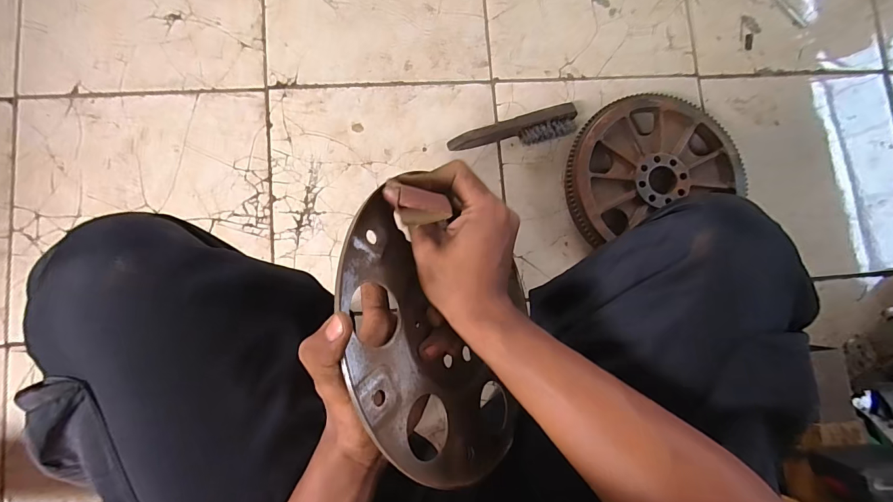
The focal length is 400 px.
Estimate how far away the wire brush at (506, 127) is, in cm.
72.5
